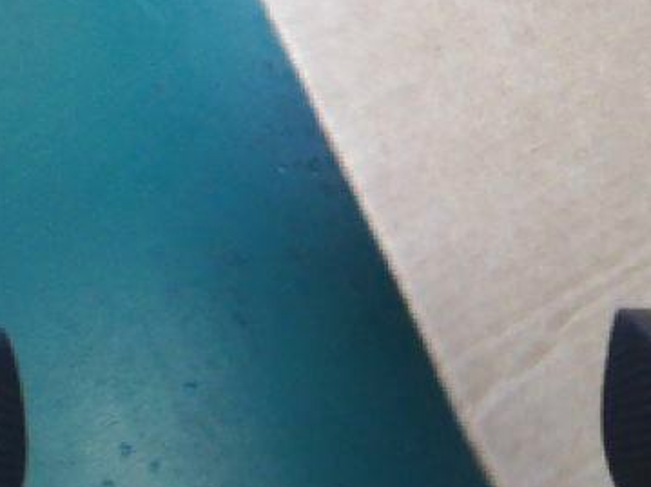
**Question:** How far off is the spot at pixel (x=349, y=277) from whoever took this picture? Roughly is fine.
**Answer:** Approx. 0.28 m

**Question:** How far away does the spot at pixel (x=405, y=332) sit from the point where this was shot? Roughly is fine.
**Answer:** Approx. 0.28 m

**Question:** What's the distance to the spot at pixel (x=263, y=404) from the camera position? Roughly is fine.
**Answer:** Approx. 0.29 m

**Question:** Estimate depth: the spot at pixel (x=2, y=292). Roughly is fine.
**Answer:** Approx. 0.30 m

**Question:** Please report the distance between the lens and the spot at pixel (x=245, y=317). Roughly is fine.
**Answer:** Approx. 0.29 m

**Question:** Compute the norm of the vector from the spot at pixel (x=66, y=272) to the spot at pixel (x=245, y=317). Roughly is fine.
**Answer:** Approx. 0.06 m

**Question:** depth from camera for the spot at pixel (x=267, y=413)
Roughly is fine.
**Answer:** Approx. 0.29 m

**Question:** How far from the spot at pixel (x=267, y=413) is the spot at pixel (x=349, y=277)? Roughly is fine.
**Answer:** Approx. 0.05 m

